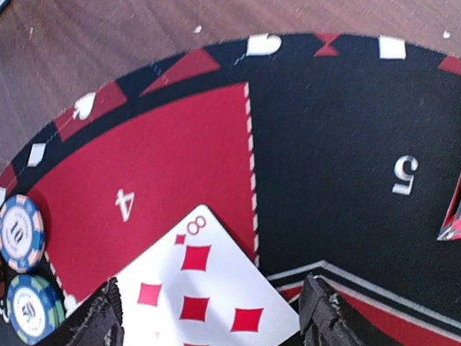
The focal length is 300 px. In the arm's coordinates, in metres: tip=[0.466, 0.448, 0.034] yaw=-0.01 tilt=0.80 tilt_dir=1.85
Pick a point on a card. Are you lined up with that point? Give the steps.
Card: pixel (195, 294)
Spot straight below the gripper: (221, 291)
Gap right in the image ≈ -0.010 m
Gap up in the image ≈ -0.001 m
Image right, in the arm's axes = (cos(yaw), sin(yaw)) = (cos(-0.01), sin(-0.01)) = (1.000, -0.010)
Image up, in the arm's axes = (-sin(yaw), cos(yaw)) = (0.010, 1.000)
Move = gap right × image right + gap up × image up = -0.010 × (1.000, -0.010) + (-0.001) × (0.010, 1.000) = (-0.010, -0.001) m
New position = tip + move = (0.466, 0.448) + (-0.010, -0.001) = (0.456, 0.447) m
Distance to move = √((-0.010)² + (-0.001)²) = 0.010 m
Lined up (within 0.02 m)? 0.010 < 0.02, so yes
